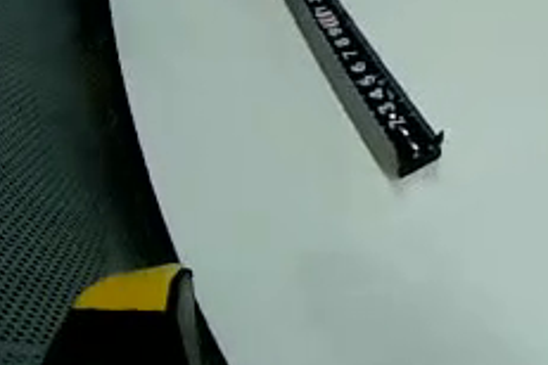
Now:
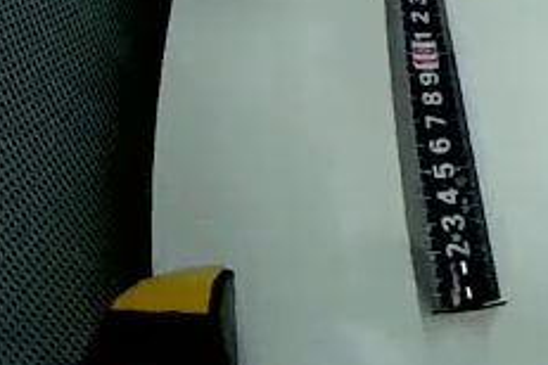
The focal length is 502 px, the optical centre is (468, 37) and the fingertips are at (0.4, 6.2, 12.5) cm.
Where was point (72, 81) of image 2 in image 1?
[35, 120]
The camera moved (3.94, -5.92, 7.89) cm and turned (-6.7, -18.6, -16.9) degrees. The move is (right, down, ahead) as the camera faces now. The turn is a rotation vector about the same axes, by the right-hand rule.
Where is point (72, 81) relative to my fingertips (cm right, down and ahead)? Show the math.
Match in image 1: (35, 120)
Lens distortion: large, but it mostly cancels out here
Without the rotation = (35, 120) rotated by (6.7, 18.6, 16.9) degrees = (265, -33)
Disparity in x = 265 - 72 = 193 px
Pixels from centre = 265 - 468 = -203 px
Depth = (focal length * move right - pixels from centre * move ahead) / disparity = (502 * 3.94 - (-203) * 7.89) / 193 = (1977.88 - (-1601.67)) / 193 = 3579.55 / 193 = 18.5 cm
Right of the camera ~ -19.0 cm
Down from the camera ~ 2.1 cm
Offset = (right, down, depth) - fingertips = (-19.0, 2.1, 18.5) - (0.4, 6.2, 12.5) = (-19.4, -4.1, 6.0) cm
Between the fingers? no
